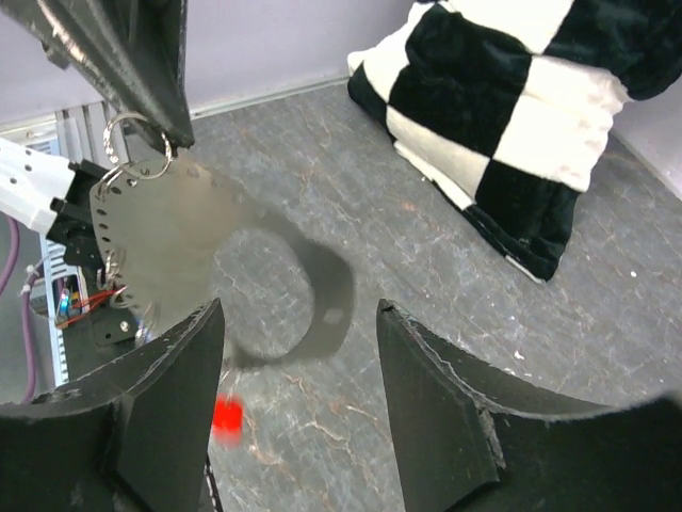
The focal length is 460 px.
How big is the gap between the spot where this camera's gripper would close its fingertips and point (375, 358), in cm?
37.8

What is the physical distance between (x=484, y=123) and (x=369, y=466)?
1.315 feet

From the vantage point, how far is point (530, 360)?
52.7 cm

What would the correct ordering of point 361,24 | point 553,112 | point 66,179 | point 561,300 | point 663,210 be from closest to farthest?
point 66,179 < point 553,112 < point 561,300 < point 663,210 < point 361,24

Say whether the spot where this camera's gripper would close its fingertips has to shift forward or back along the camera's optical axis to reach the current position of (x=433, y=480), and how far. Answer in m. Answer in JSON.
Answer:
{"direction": "back", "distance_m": 0.061}

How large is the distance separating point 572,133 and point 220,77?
508mm

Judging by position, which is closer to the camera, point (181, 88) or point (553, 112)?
point (181, 88)

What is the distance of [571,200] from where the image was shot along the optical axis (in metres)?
0.590

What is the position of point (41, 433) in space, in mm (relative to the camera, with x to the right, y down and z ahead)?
(-31, 18, 44)

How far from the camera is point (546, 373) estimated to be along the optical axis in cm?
52.1

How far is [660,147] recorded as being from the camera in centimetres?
70.9

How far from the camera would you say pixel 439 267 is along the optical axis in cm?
58.2

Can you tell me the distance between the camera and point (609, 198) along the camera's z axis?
2.188ft

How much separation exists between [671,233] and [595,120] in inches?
8.40

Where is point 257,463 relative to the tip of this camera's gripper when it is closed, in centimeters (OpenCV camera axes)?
(-6.9, 18.5, 29.4)

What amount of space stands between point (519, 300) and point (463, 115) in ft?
0.757

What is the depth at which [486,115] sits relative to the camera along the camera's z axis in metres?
0.552

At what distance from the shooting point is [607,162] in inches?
27.74

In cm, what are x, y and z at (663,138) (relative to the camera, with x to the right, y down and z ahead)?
(46.4, -17.0, 70.1)

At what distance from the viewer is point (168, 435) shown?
0.086m

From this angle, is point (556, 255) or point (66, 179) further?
point (556, 255)

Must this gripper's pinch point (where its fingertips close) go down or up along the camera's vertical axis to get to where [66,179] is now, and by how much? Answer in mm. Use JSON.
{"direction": "up", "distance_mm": 88}

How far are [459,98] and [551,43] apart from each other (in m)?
0.107

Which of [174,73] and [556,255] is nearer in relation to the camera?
[174,73]

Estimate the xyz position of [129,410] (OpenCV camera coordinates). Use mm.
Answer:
(-32, 23, 67)

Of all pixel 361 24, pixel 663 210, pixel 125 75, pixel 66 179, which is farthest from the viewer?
pixel 361 24

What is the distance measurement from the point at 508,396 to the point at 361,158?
2.019 feet
